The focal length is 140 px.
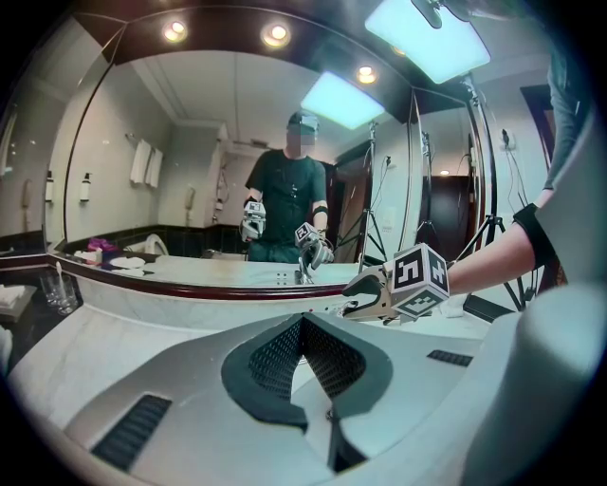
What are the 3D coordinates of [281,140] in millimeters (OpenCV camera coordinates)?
(-267, -1403, 1746)

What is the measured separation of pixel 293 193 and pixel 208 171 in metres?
1.188

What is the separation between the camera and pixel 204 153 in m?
1.283

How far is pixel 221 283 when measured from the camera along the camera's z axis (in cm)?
57.9

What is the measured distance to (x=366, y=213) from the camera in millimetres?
780

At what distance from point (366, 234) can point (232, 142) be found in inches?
76.91

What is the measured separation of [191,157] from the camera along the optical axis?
122.5cm

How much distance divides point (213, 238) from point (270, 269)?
5.166ft

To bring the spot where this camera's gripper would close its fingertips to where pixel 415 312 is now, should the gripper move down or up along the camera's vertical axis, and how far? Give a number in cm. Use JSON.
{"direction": "down", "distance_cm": 5.4}

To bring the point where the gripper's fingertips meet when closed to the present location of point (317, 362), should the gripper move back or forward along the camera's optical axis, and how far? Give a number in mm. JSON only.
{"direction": "back", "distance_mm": 25}

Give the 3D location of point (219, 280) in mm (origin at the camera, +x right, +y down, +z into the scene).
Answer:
(-376, 182, 602)

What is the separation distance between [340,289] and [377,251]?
791 millimetres

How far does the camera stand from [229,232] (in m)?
2.132

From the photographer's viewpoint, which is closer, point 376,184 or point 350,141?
point 376,184

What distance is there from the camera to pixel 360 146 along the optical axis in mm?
1576

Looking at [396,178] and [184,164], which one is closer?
[396,178]

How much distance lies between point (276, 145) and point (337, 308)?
220.2cm

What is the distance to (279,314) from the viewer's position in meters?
0.353

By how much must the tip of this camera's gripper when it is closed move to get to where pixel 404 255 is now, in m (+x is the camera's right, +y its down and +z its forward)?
(0.151, -0.031, 0.080)

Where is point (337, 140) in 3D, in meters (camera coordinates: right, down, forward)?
(0.478, -1.308, 1.605)

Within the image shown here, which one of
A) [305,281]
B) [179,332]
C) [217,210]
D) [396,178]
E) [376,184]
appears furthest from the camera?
[217,210]

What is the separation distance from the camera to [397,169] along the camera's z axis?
87.2cm

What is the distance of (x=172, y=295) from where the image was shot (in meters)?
0.250

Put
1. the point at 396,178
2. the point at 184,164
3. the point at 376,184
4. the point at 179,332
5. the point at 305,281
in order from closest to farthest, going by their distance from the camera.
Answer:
the point at 179,332 → the point at 305,281 → the point at 396,178 → the point at 376,184 → the point at 184,164

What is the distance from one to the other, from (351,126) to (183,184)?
66.83 inches

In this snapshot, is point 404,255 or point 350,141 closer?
point 404,255

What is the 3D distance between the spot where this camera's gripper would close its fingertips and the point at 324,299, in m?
0.315
